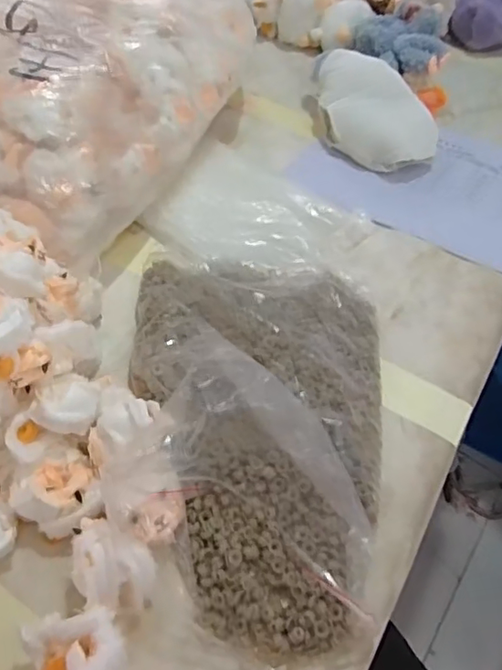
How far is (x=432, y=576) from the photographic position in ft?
3.437

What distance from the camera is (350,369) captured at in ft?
1.487

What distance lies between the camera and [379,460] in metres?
0.418

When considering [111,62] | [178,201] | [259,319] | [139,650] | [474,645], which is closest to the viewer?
[139,650]

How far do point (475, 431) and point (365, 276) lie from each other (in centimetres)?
76.4

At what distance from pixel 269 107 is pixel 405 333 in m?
0.391

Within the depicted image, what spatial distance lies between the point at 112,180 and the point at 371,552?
38.3 centimetres

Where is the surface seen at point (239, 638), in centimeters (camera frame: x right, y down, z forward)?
(-0.7, 18.5, 34.3)

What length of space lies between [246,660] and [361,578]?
8.8cm

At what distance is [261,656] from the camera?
0.339 metres

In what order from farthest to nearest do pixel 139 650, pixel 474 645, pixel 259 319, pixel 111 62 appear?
pixel 474 645 → pixel 111 62 → pixel 259 319 → pixel 139 650

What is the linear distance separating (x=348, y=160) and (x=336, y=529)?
17.39 inches

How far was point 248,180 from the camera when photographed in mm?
616

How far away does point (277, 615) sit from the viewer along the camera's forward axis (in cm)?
35.1

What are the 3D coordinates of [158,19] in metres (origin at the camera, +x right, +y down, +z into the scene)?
(-0.095, -0.324, 0.565)

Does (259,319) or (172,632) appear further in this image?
(259,319)

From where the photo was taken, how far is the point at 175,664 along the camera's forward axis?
1.121 feet

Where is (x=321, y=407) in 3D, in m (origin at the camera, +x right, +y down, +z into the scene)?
(0.055, 0.055, 0.434)

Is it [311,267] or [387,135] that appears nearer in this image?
[311,267]

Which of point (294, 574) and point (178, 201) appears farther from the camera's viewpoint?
point (178, 201)

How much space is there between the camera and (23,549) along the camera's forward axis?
1.243ft

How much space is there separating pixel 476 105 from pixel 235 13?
34.0 centimetres

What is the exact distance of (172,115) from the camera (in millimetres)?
537
